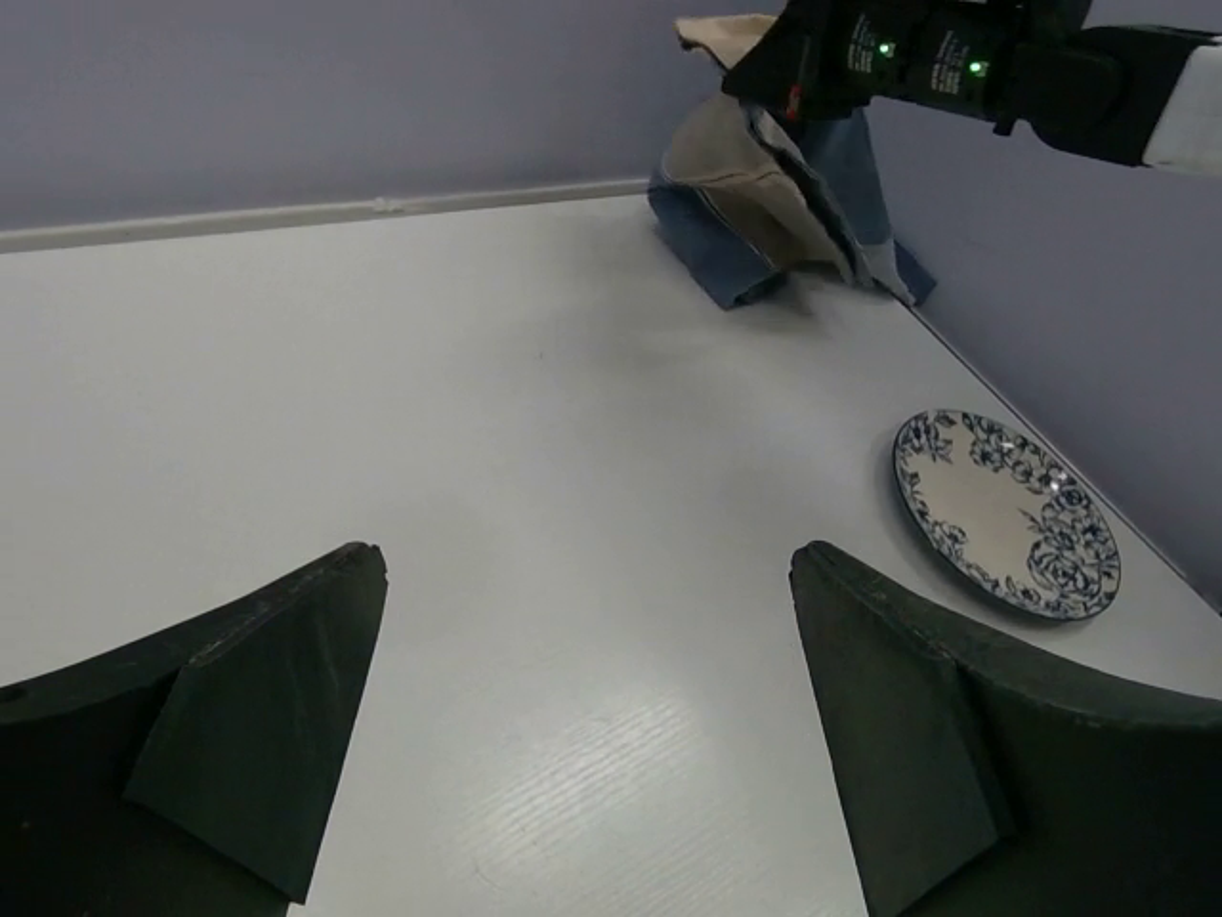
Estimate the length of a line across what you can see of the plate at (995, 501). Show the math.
True size ≈ 21.7 cm
Edges: (905, 423), (1109, 605)
Apparent size = √((1109 − 905)² + (605 − 423)²) = 273 px
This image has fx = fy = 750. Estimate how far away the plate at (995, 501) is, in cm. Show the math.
Distance = focal length × true size ÷ apparent size = 750 × 21.7 ÷ 273 = 59.6 cm
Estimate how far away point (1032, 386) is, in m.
0.800
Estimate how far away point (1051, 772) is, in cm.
6.2
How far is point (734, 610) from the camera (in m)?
0.504
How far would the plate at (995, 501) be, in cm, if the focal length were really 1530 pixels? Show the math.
Distance = focal length × true size ÷ apparent size = 1530 × 21.7 ÷ 273 = 121.6 cm
